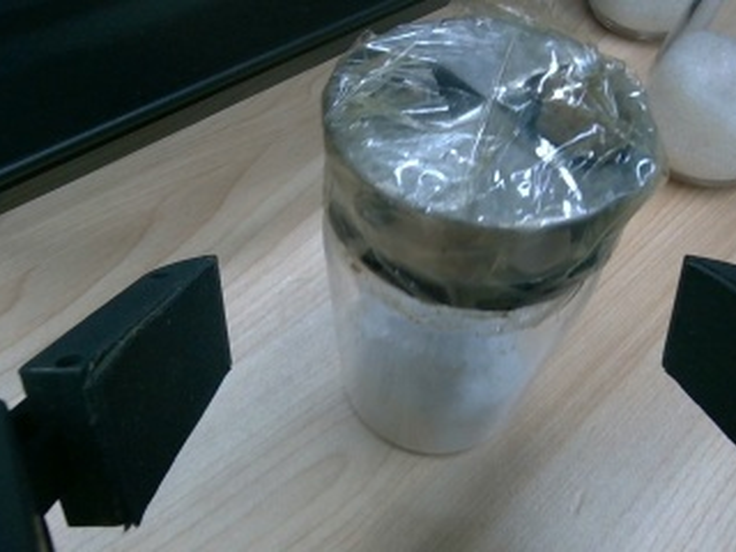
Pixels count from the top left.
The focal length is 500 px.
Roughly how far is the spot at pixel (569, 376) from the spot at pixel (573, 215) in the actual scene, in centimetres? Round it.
12 cm
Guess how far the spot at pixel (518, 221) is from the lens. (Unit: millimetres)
70 mm
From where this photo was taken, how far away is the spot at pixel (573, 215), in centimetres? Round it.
7 cm
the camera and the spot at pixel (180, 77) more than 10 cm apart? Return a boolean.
True
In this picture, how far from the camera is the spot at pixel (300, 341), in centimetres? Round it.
17 cm
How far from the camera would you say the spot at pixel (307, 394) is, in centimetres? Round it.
17 cm
